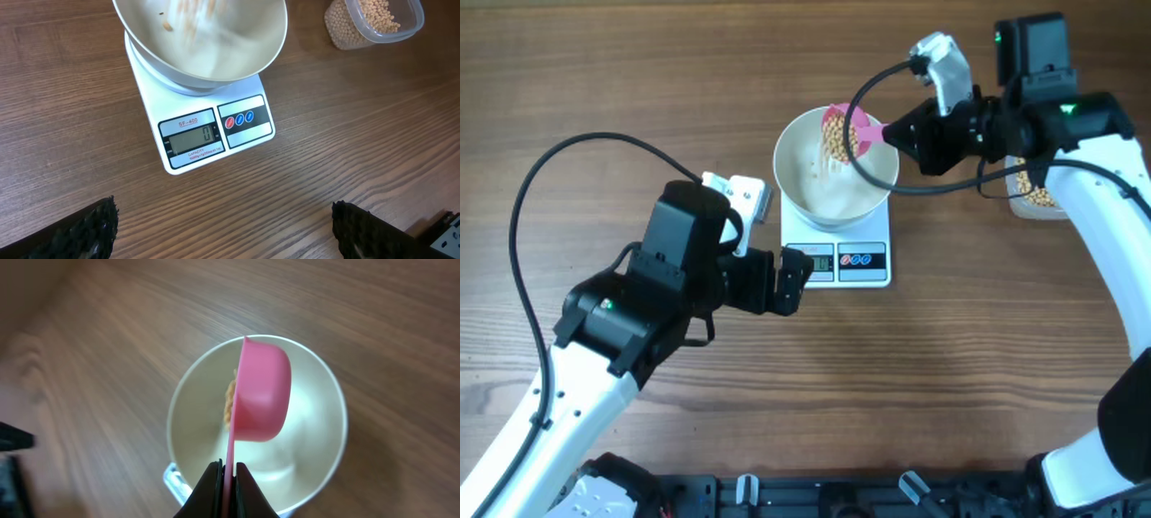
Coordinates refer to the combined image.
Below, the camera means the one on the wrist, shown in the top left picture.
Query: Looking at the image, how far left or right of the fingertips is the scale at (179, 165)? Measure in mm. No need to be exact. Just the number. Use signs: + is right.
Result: -57
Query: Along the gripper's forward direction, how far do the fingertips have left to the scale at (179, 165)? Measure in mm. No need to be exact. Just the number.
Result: 147
